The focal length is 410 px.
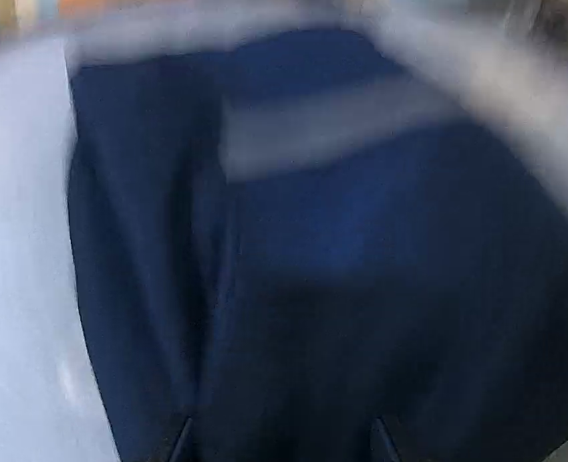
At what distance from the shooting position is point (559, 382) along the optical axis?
0.12 metres

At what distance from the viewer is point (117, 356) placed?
0.13 metres

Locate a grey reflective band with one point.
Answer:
[328,131]

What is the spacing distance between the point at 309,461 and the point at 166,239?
0.10m

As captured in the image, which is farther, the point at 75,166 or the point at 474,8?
the point at 474,8

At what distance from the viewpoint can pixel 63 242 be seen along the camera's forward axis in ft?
0.58

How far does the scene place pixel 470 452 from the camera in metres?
0.11

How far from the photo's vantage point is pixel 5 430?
0.380 ft

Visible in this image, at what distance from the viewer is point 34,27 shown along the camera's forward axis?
42.1 centimetres

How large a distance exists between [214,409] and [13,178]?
0.657 feet

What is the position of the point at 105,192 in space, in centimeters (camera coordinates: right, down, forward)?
(-8.3, -2.1, 18.1)

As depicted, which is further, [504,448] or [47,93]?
[47,93]

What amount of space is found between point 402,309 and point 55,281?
14.5cm

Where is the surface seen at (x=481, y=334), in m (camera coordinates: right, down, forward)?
(0.069, 0.033, 0.128)

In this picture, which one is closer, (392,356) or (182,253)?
(392,356)

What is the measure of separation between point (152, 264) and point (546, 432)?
6.38 inches

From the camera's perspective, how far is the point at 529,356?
0.12m

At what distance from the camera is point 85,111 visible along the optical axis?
0.754ft
